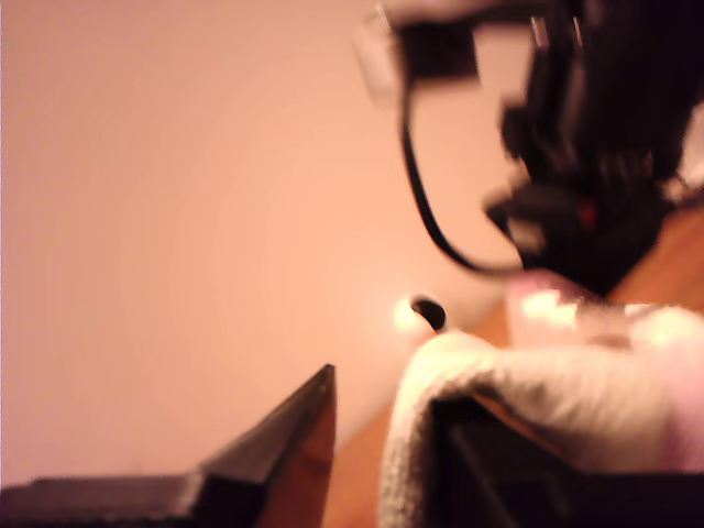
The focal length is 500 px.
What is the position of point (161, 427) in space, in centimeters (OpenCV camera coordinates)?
(-28.3, 21.5, 69.8)

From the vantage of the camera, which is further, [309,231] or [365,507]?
[309,231]

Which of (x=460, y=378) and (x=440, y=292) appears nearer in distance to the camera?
(x=460, y=378)

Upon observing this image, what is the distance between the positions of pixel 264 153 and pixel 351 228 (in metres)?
0.16

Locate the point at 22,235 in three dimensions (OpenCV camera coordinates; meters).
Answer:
(-0.436, -0.048, 0.639)

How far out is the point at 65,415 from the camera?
66.6 centimetres

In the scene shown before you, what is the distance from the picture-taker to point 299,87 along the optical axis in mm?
705

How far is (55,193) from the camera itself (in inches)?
25.34

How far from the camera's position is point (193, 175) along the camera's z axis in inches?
26.80

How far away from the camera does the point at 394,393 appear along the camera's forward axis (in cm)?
77.8

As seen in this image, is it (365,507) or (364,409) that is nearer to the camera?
(365,507)

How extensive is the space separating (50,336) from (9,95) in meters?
0.31

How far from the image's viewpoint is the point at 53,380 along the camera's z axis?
66.0 centimetres

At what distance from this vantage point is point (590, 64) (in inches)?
6.76

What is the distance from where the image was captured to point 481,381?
103 mm

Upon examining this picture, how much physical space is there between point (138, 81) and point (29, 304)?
1.055ft

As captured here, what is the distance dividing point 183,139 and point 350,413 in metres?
0.46
